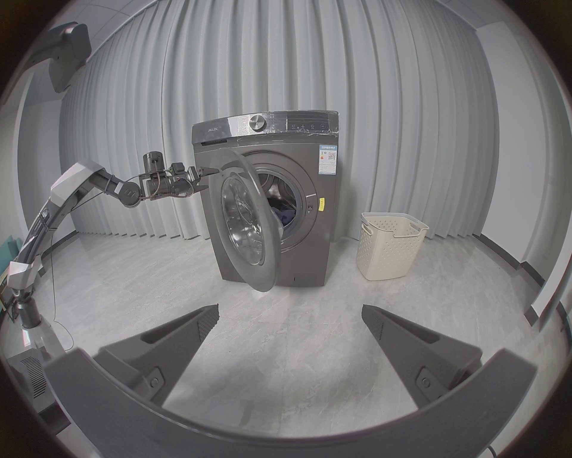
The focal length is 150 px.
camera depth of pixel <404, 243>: 72.0 cm.
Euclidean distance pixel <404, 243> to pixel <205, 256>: 134.8 cm.
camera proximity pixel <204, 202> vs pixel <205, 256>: Pixel <204, 202>.
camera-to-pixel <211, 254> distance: 113.5 cm.
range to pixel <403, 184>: 105.1 cm.
